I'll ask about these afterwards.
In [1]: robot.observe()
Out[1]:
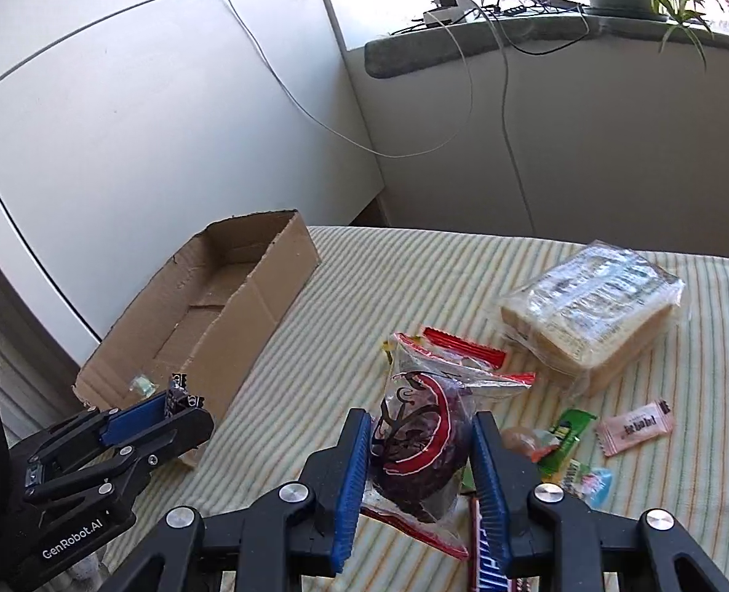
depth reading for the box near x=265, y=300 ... 32.2 cm
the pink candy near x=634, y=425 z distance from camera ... 16.3 cm
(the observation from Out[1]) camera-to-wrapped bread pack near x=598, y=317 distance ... 18.5 cm
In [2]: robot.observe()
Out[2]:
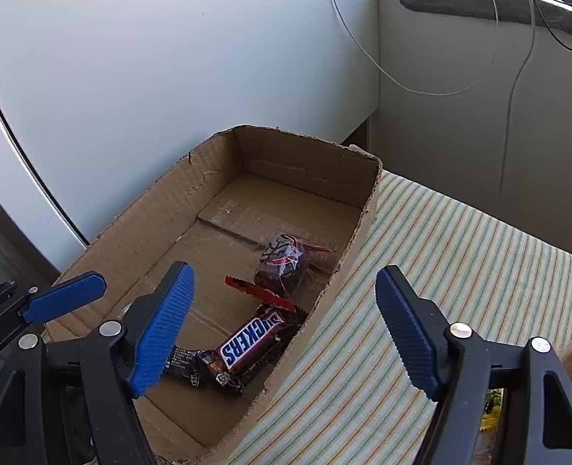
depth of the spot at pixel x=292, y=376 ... 19.6 cm
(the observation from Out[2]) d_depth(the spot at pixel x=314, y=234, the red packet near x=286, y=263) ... 6.0 cm
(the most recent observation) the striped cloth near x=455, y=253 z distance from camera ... 23.7 cm
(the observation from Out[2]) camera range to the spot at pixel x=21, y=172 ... 17.1 cm
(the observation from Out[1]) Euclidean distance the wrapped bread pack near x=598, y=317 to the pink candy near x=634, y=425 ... 6.7 cm
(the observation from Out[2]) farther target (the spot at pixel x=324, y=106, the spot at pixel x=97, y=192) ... The spot at pixel x=324, y=106
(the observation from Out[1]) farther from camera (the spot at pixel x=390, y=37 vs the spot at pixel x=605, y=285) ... The spot at pixel x=390, y=37
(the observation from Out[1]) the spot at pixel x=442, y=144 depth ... 66.1 cm
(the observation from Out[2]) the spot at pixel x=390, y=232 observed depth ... 26.3 cm
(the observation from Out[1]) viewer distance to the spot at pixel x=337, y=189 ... 69.5 cm
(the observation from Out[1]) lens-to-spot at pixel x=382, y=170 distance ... 77.7 cm
